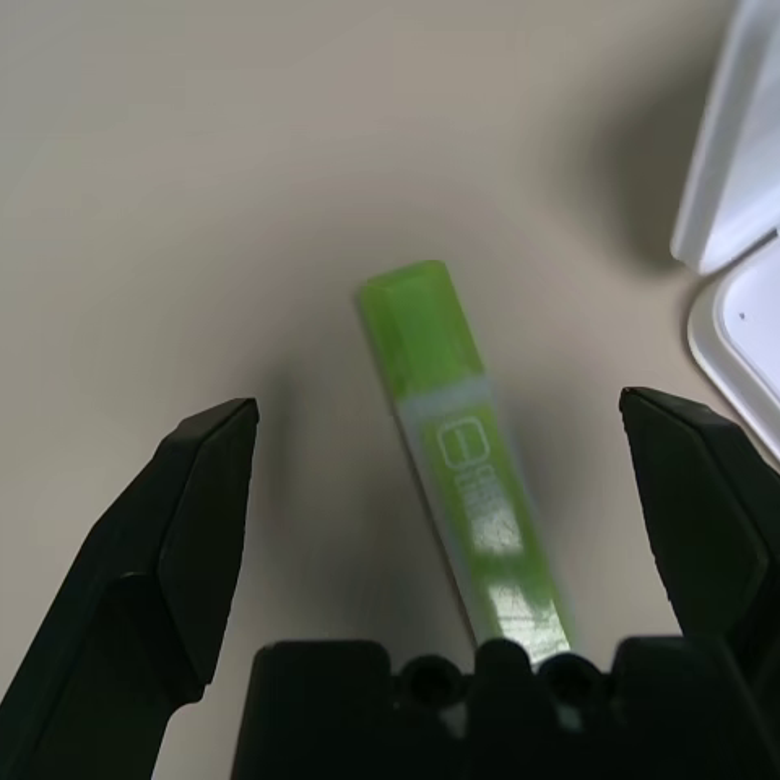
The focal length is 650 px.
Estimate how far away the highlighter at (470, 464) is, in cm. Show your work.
Actual span ~ 2.4 cm
Edges: (420, 482), (510, 450)
Span in pixels = sqrt((510 - 420)**2 + (482 - 450)**2) = 96 px
Depth = focal length * actual span / span in pixels = 650 * 2.4 / 96 = 16.2 cm
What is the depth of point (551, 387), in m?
0.173
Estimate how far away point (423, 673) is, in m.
0.062
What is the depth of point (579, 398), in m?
0.172
